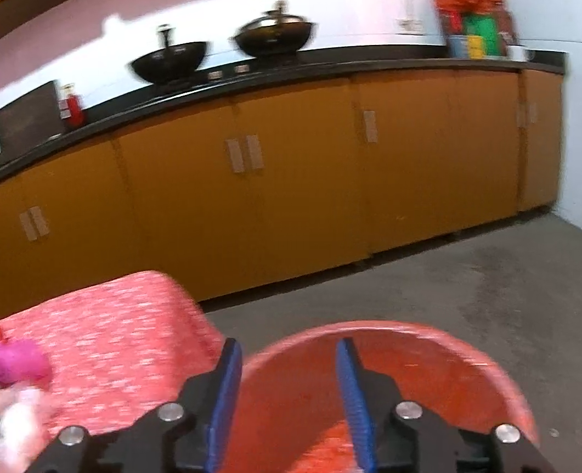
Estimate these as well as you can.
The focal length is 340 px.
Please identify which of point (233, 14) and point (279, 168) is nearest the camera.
The nearer to the camera, of point (233, 14) and point (279, 168), is point (279, 168).
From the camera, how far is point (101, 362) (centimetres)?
The camera is separated from point (101, 362) by 32.8 centimeters.
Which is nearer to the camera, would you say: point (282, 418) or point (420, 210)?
In this photo, of point (282, 418) and point (420, 210), the one closer to the camera is point (282, 418).
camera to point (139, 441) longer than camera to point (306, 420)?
nope
